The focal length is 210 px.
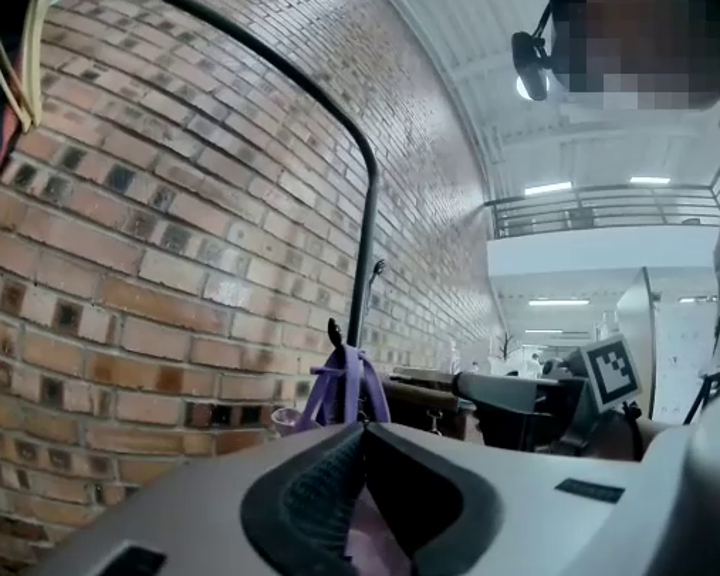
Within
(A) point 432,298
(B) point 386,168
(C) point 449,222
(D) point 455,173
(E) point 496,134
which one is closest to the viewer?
(B) point 386,168

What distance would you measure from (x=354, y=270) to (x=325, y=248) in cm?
12.8

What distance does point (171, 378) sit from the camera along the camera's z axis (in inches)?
11.44

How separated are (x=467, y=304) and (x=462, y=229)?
71.7 cm

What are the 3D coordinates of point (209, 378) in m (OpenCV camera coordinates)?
(-0.292, 0.165, 0.343)

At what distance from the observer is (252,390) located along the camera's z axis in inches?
15.77

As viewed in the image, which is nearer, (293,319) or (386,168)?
(293,319)

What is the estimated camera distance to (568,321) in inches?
157.22

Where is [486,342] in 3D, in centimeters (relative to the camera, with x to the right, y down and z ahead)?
(182.2, 75.3, 273.4)

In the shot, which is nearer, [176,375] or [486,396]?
[486,396]

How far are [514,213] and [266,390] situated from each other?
4.697 meters

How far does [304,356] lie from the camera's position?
1.692 ft

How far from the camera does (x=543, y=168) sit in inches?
151.55

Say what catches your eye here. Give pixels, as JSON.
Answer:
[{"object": "strap", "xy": [342, 382]}]

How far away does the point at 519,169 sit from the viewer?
4.118 m

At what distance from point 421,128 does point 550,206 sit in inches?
140.98

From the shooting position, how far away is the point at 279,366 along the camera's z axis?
0.458m

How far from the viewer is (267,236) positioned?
1.556 ft
